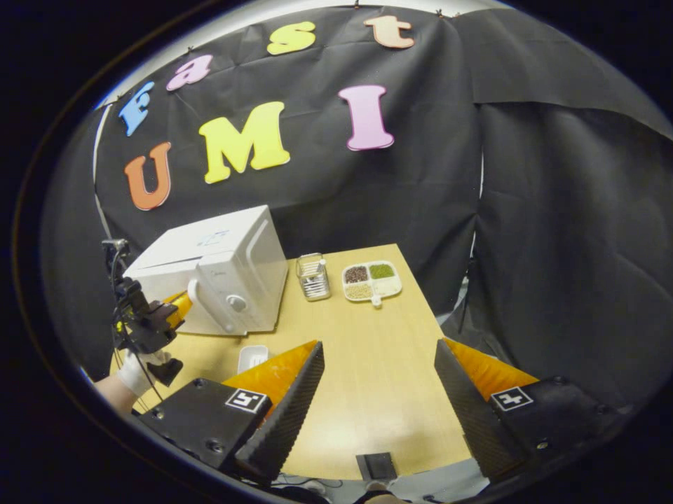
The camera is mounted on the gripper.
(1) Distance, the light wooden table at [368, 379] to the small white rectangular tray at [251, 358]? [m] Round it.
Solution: 0.26 meters
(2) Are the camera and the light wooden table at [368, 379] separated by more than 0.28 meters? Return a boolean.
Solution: True
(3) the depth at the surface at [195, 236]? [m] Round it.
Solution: 0.52 meters
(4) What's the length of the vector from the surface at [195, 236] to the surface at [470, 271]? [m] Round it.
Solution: 1.21 meters
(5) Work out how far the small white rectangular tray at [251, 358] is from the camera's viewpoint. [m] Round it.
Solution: 0.42 meters
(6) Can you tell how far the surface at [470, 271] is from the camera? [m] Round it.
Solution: 1.02 meters
